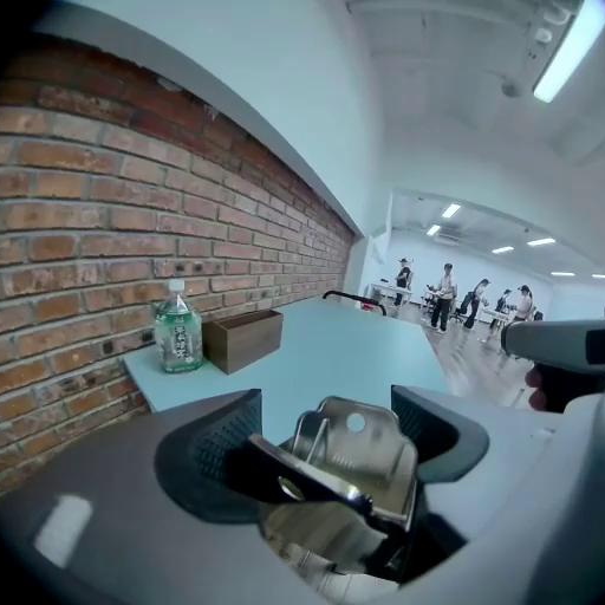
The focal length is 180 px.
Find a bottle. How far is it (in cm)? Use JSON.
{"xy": [179, 333], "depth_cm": 28.5}
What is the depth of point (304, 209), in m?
0.90
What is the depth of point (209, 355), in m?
0.37
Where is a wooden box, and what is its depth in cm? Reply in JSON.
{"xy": [244, 340], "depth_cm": 37.1}
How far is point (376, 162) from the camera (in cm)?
163.1
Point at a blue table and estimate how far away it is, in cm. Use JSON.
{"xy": [338, 342], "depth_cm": 64.3}
